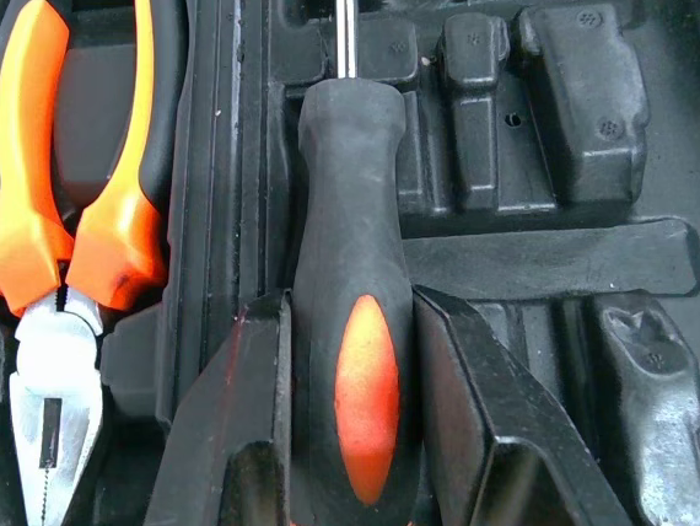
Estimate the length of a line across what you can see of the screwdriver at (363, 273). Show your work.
Physical span ≈ 1.9 cm
Edges: (296, 273), (407, 274)
Span in pixels = √((407 - 296)² + (274 - 273)²) = 111 px
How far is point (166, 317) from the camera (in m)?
0.098
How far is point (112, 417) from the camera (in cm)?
10.2
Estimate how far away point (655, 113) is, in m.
0.120
